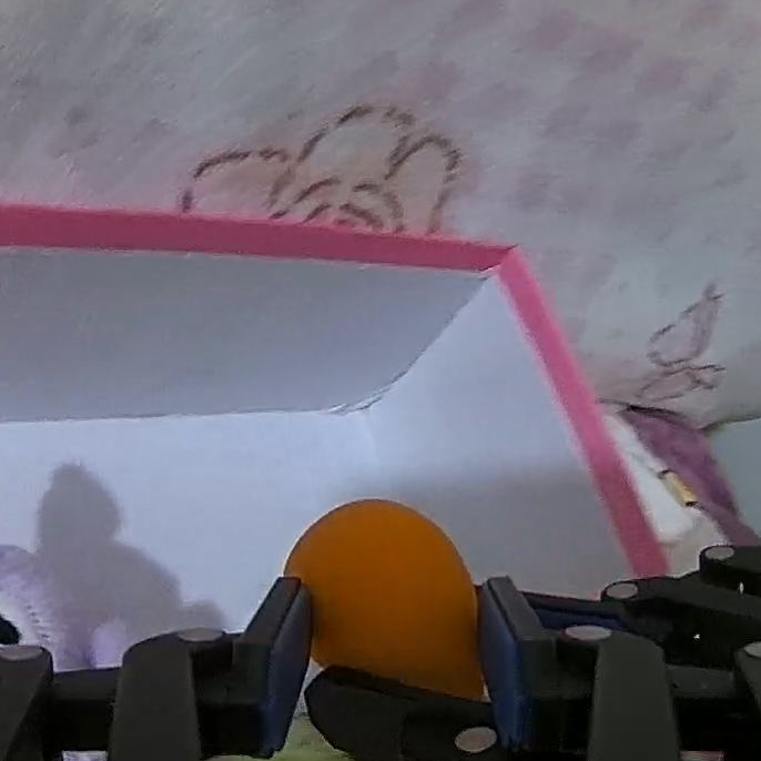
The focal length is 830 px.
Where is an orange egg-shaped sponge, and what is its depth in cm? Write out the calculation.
Location: (391, 589)
Opposite edges: (374, 674), (412, 511)
Size in the image = √((412 − 374)² + (674 − 511)²) = 167 px
Physical size ≈ 3.3 cm
Distance = focal length × physical size / size in the image = 830 × 3.3 / 167 = 16.4 cm
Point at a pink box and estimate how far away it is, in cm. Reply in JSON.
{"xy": [162, 394], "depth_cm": 28.7}
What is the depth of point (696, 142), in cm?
29.0
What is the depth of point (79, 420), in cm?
28.3
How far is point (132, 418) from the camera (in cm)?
29.5
